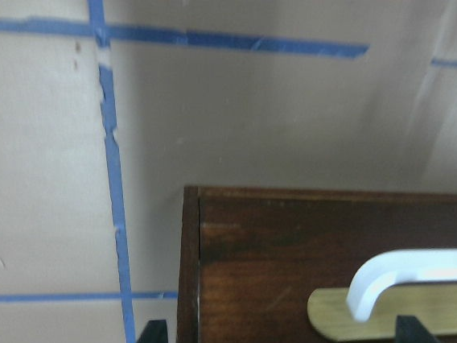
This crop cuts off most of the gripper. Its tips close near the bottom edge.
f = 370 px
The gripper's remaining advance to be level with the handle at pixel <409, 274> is 42 millimetres.
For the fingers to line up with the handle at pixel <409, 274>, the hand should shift 73 millimetres right.
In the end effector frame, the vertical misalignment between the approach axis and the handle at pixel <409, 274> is 10 millimetres up.
